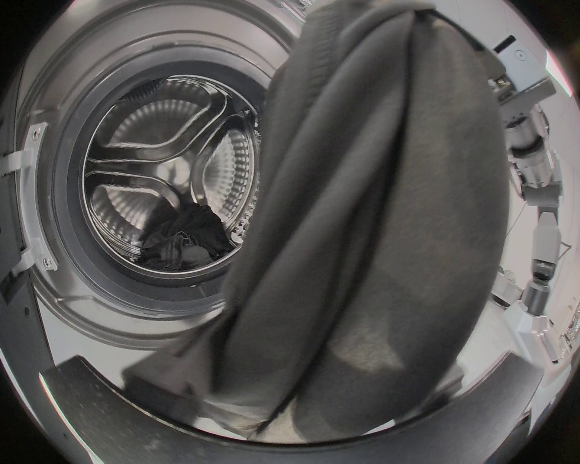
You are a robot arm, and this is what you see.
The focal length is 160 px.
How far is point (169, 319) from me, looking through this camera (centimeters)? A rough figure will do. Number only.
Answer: 16
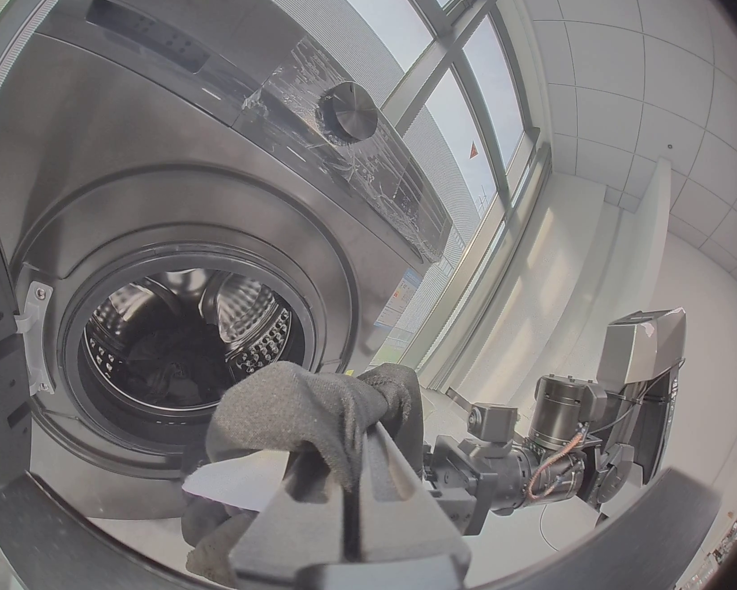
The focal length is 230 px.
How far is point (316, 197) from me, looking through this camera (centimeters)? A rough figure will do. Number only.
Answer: 21
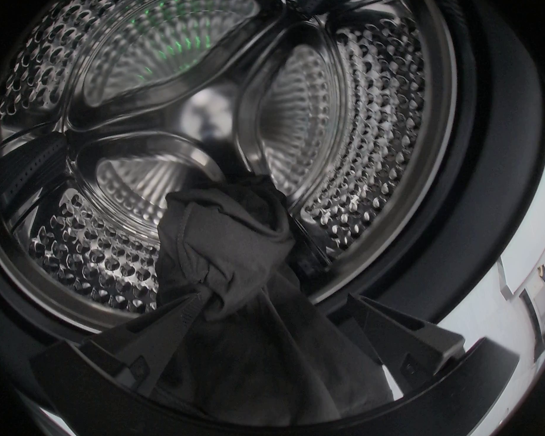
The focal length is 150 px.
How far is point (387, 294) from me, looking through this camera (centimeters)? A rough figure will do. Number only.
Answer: 10
